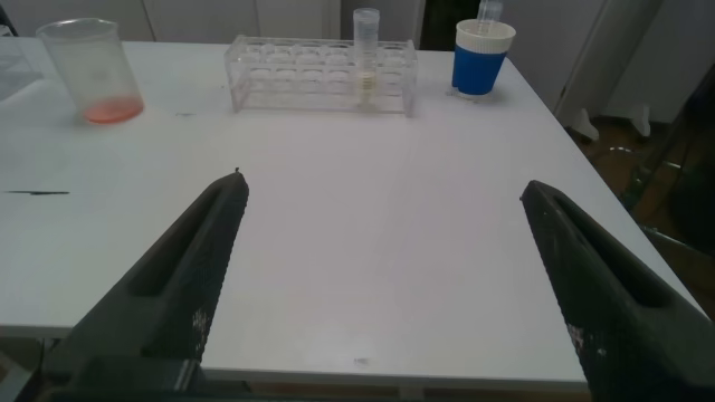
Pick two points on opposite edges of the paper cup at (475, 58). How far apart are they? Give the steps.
True span ≈ 6.4 cm
Edges: (455, 56), (503, 61)
Apparent span = √((503 − 455)² + (61 − 56)²) = 48 px
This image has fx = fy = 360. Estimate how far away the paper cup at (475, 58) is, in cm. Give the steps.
Distance from the camera = focal length × true span ÷ apparent span = 360 × 6.4 ÷ 48 = 48.0 cm
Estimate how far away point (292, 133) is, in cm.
44.2
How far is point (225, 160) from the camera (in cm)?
40.0
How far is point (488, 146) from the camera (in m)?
0.43
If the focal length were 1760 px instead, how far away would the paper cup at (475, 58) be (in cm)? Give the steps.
Distance from the camera = focal length × true span ÷ apparent span = 1760 × 6.4 ÷ 48 = 234.7 cm
